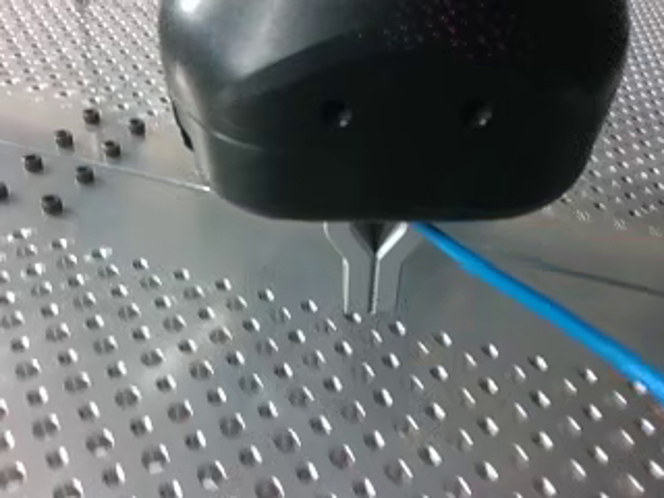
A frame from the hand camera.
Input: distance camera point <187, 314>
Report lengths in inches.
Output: I'd estimate 10.5 in.
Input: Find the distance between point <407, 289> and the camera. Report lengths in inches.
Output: Close to 11.6 in.
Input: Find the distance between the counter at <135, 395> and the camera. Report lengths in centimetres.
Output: About 23.0 cm.
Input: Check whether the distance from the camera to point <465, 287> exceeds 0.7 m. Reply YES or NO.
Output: NO.
